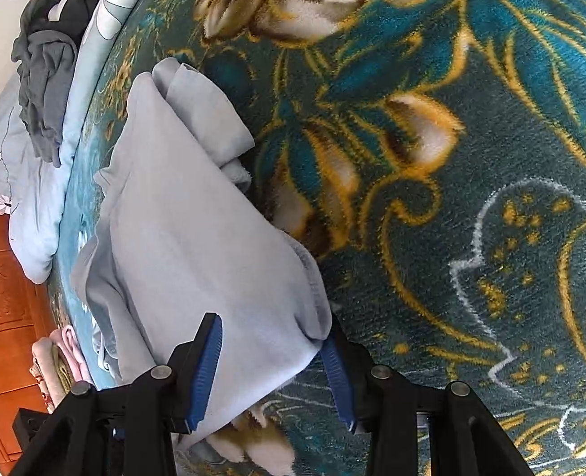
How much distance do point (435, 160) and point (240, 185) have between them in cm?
9.1

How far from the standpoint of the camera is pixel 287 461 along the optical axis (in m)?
0.137

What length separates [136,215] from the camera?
7.16 inches

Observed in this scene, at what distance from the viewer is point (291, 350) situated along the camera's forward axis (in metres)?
0.113

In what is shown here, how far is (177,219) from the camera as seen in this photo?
151 mm

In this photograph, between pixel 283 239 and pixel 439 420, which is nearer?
pixel 439 420

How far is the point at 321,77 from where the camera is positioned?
0.350 ft

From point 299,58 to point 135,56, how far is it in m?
0.230

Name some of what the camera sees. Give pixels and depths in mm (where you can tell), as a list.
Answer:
- light floral quilt (31,192)
- blanket (449,165): 81 mm

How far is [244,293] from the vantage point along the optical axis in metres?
0.126

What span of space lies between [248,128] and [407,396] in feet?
0.440

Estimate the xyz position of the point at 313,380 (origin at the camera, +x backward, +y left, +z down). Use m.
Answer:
(-0.123, -0.011, 0.070)

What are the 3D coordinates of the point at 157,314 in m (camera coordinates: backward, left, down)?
(-0.181, 0.100, 0.057)

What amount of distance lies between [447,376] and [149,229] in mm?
191

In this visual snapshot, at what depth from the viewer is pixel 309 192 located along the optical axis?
4.58 inches

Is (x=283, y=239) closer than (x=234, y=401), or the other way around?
(x=283, y=239)

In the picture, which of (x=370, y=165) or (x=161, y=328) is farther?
(x=161, y=328)

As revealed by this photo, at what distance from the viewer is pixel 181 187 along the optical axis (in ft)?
0.472
